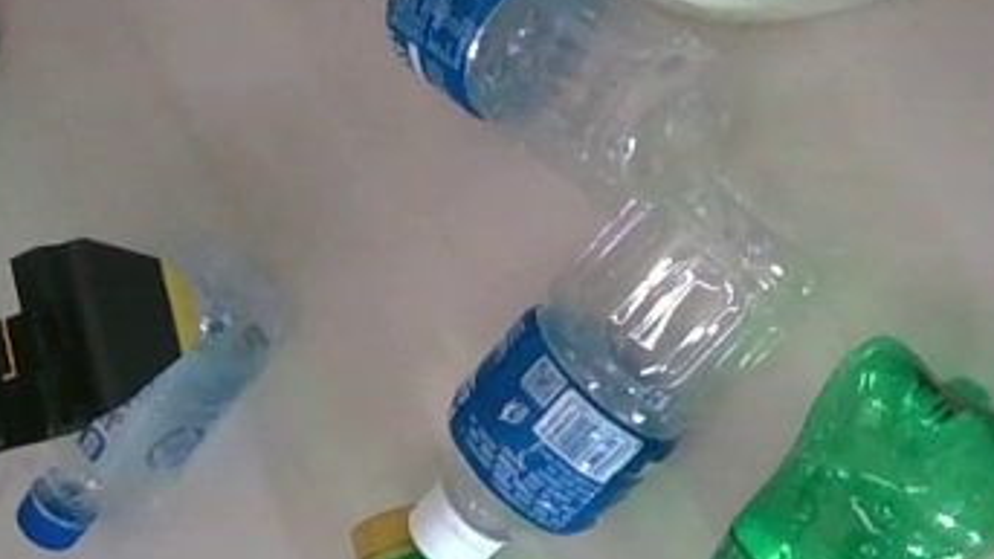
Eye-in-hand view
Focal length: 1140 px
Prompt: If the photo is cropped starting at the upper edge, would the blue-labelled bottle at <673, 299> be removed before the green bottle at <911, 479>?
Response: yes

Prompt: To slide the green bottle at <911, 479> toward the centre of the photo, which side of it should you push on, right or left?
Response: right

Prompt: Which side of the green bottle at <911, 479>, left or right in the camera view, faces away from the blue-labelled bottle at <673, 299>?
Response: right

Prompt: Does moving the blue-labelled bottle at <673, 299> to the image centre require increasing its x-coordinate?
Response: no

